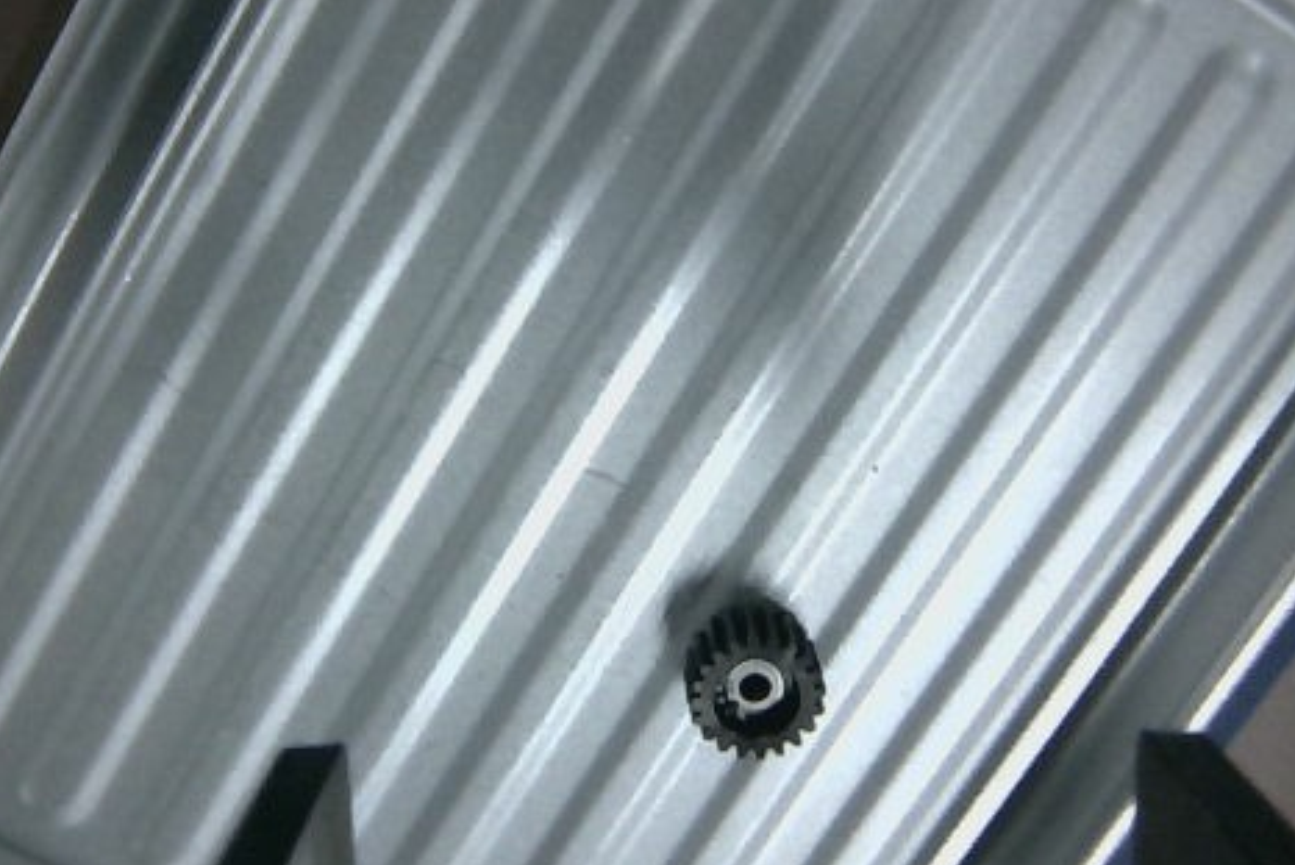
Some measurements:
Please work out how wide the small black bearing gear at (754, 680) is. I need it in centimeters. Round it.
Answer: Best guess: 2 centimeters.
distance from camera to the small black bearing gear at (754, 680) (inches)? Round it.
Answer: Somewhere near 8 inches.
